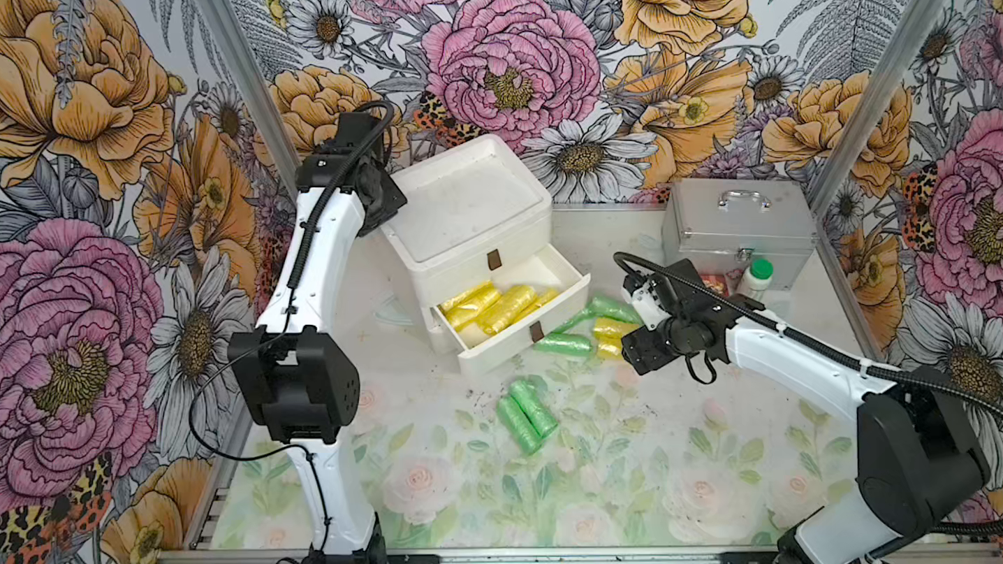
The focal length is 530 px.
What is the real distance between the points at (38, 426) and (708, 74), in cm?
111.9
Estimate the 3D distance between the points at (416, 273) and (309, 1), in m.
0.520
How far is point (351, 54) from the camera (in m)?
0.985
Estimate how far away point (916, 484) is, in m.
0.449
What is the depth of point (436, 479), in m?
0.851
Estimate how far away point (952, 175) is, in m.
0.867
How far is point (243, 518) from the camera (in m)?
0.814
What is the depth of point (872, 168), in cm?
108.2
